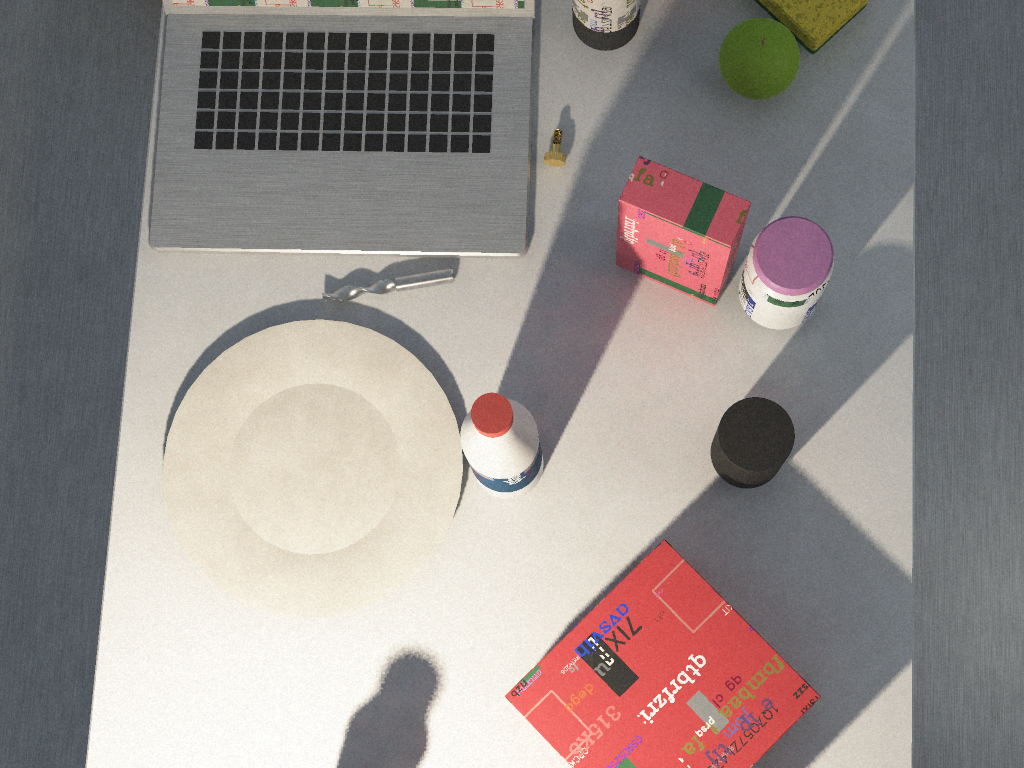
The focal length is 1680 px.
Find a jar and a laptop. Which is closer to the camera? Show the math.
Jar: pixel (786, 272), depth ≈ 132.4 cm
Laptop: pixel (345, 128), depth ≈ 148.1 cm
Depths: 132.4 < 148.1
Closer to the camera: jar
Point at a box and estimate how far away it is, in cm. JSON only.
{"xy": [662, 679], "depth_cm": 130.4}
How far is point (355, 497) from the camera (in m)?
1.422
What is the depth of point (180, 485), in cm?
142.3
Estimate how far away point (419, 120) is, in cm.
148.0
